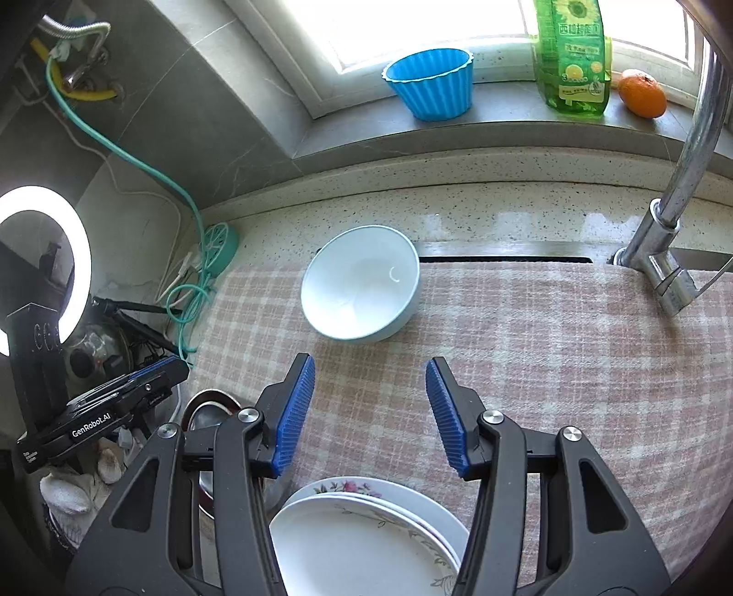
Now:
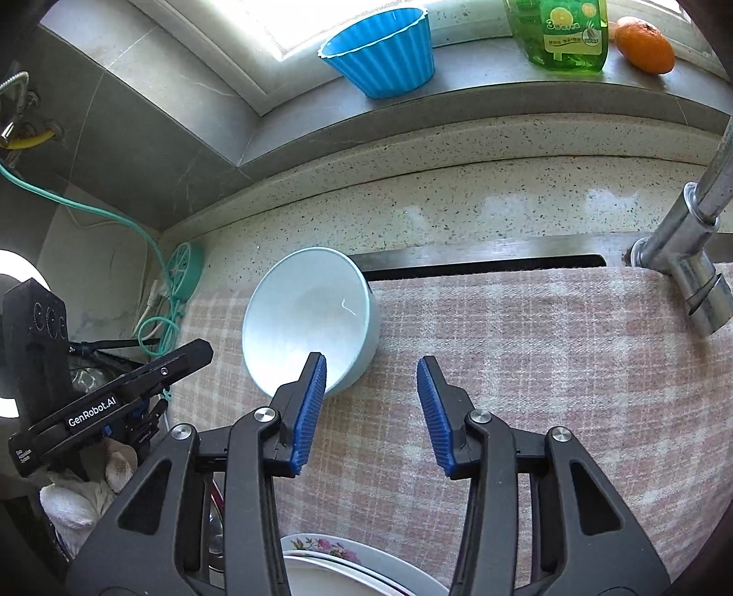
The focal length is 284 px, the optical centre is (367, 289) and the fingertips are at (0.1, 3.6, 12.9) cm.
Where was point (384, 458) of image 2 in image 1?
[413, 403]
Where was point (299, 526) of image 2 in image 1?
[320, 478]
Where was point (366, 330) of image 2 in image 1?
[412, 293]
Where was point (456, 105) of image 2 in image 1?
[485, 133]
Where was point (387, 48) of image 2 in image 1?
[441, 82]
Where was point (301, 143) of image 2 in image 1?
[355, 147]
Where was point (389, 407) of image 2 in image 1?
[420, 359]
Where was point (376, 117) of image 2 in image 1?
[422, 135]
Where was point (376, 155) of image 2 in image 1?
[417, 166]
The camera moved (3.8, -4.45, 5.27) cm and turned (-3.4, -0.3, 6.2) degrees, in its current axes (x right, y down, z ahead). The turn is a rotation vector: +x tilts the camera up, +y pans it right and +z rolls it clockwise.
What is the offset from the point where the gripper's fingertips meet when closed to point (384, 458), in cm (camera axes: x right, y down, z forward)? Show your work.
Same point in image 1: (413, 403)
Lens distortion: too large to triangulate
Depth by eye ≈ 18.2 cm
Right of the camera ≈ 1.3 cm
Down from the camera ≈ 12.4 cm
From the fingertips = (right, down, depth) - fingertips = (1.3, 12.4, 18.2) - (0.1, 3.6, 12.9) = (1.2, 8.8, 5.3) cm
Between the fingers? no
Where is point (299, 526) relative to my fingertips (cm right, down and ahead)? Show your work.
Same point in image 1: (320, 478)
Lens distortion: too large to triangulate
Depth by eye ≈ 18.9 cm
Right of the camera ≈ -6.3 cm
Down from the camera ≈ 22.0 cm
From the fingertips = (right, down, depth) - fingertips = (-6.3, 22.0, 18.9) - (0.1, 3.6, 12.9) = (-6.4, 18.4, 6.0) cm
Between the fingers? no
